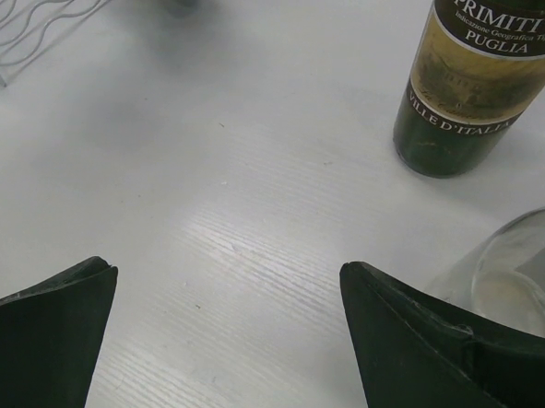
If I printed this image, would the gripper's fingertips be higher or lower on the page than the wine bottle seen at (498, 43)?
Lower
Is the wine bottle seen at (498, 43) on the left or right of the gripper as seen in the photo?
Right
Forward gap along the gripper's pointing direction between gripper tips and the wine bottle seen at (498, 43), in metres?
0.10 m
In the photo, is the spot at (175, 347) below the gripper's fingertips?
Yes
